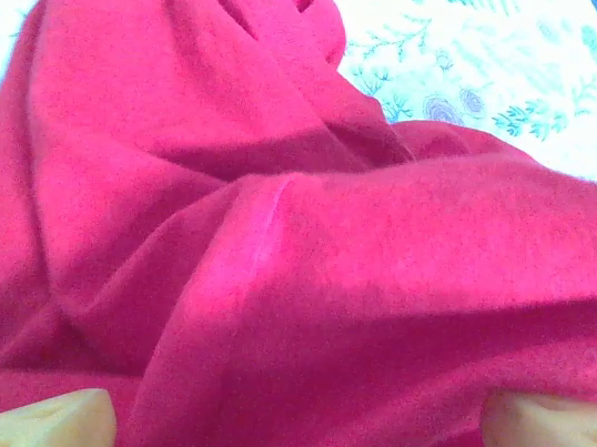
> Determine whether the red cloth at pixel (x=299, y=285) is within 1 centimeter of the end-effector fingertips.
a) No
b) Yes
a) No
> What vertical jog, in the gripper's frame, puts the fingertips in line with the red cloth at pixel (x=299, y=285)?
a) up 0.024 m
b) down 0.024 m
a) up 0.024 m
